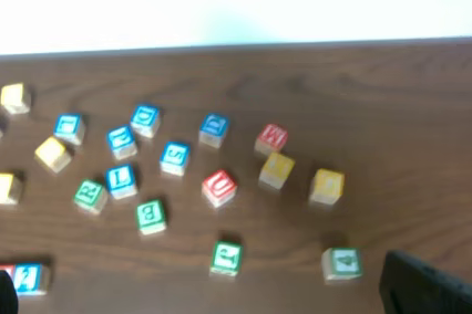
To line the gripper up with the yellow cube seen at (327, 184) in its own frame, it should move 16.7cm right and 13.2cm down.
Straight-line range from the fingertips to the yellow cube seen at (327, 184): 37.7cm.
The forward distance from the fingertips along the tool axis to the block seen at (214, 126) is 37.8cm.
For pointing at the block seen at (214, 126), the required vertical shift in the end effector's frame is down.
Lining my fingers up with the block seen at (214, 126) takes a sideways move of 3.3cm right.
